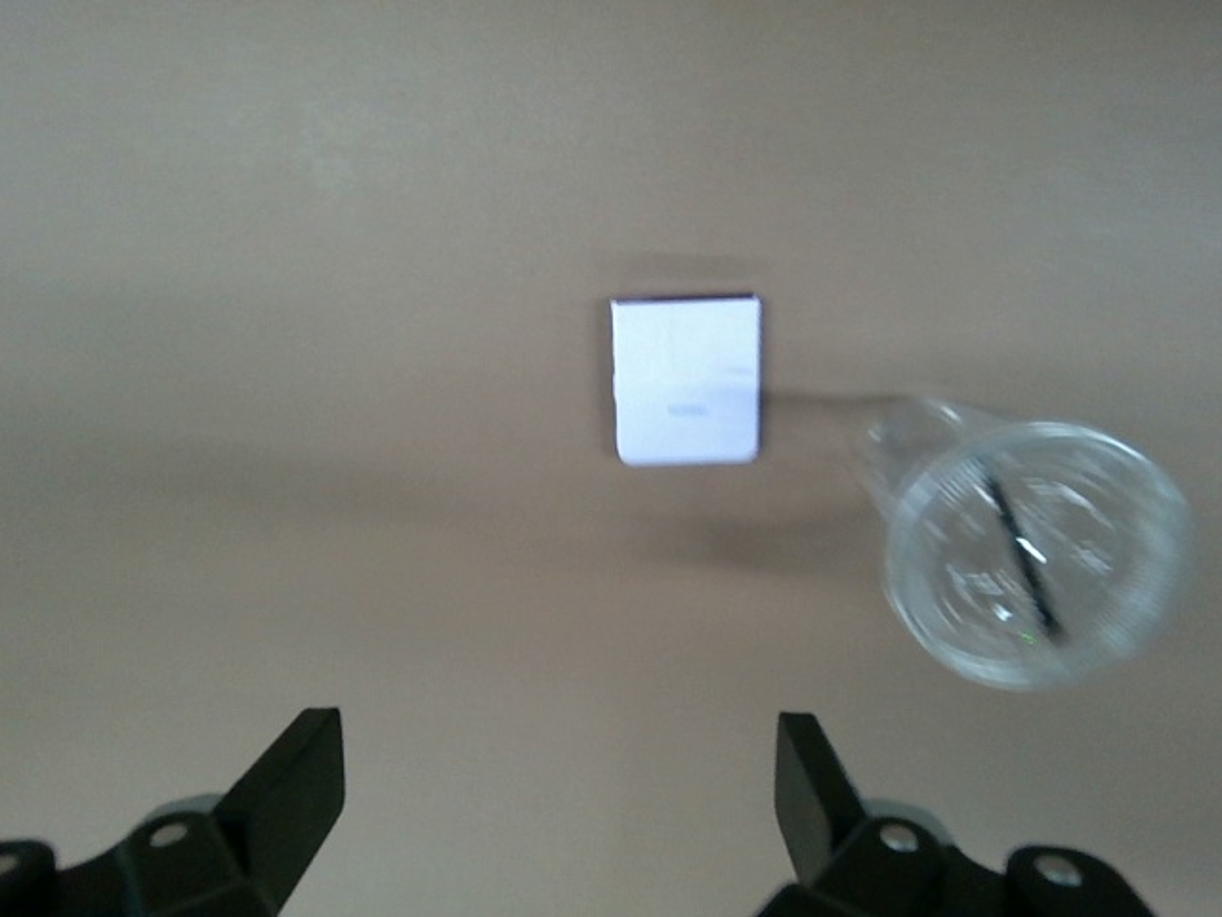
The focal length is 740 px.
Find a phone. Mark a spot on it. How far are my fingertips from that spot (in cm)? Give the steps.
Where the fingertips would meet: pixel (567, 730), depth ≈ 16.4 cm
Phone: pixel (684, 379), depth ≈ 39.1 cm
Ahead = object depth - fingertip depth = 39.1 - 16.4 = 22.7 cm
Right of the fingertips ≈ 4.7 cm
Down from the fingertips ≈ -10.3 cm
Total distance = sqrt(ahead^2 + right^2 + down^2) = sqrt(22.7^2 + 4.7^2 + (-10.3)^2) = 25.4 cm
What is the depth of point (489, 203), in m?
0.376
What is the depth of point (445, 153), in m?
0.371
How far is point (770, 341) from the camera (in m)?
0.386
